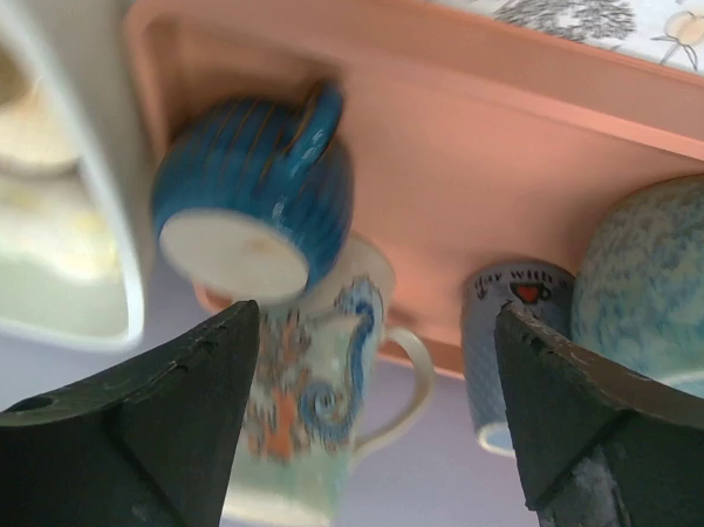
If the small blue heart mug at x=521, y=293 is the target, which direction of camera turn would correct the aim, left or right?
Answer: right
If the patterned mug at x=311, y=398 and the small blue heart mug at x=521, y=293 swapped places, on which side of the small blue heart mug at x=521, y=293 would the patterned mug at x=311, y=398 then be in the image, left or right?
Answer: right
Of the gripper's right or left sides in the wrist camera view, which one has the dark blue mug at x=258, y=199?
Answer: left
